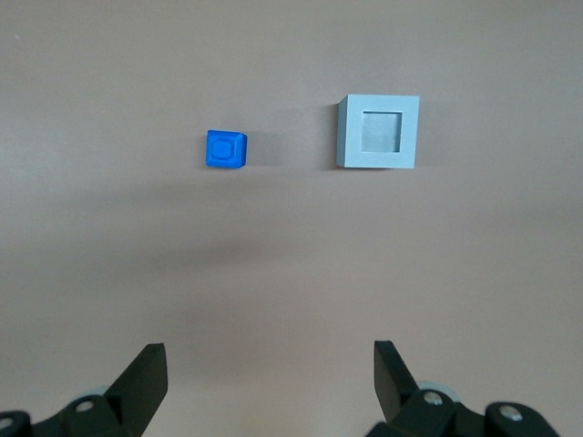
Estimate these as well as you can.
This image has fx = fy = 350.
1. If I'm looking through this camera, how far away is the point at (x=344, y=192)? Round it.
about 53 cm
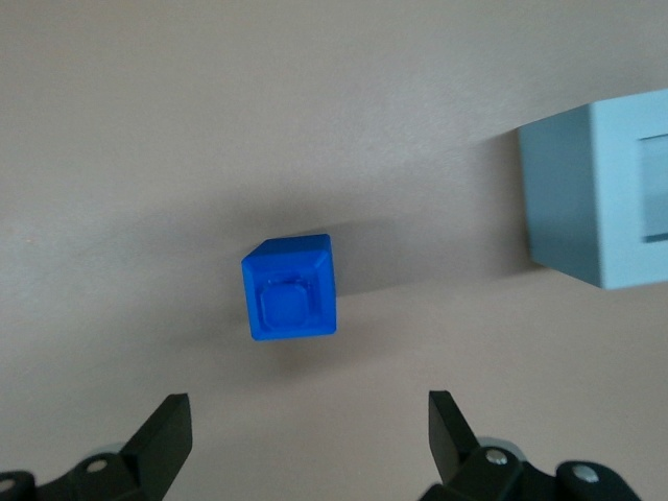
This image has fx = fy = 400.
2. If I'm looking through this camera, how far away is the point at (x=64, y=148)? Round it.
about 26 cm
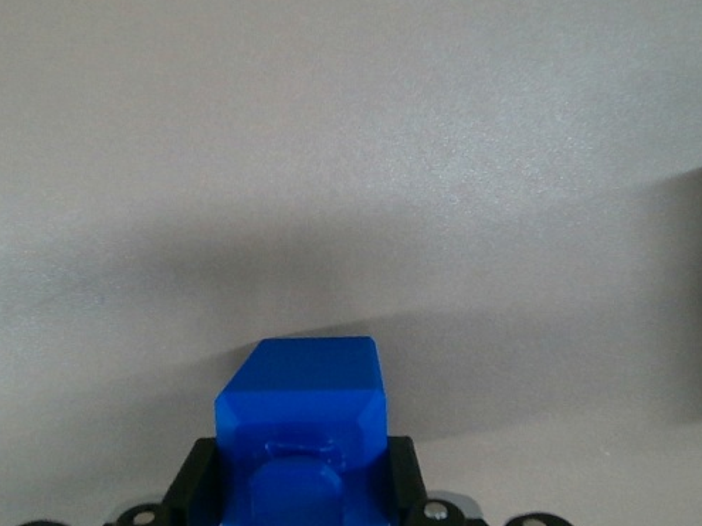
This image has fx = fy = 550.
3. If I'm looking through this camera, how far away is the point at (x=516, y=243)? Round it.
about 21 cm
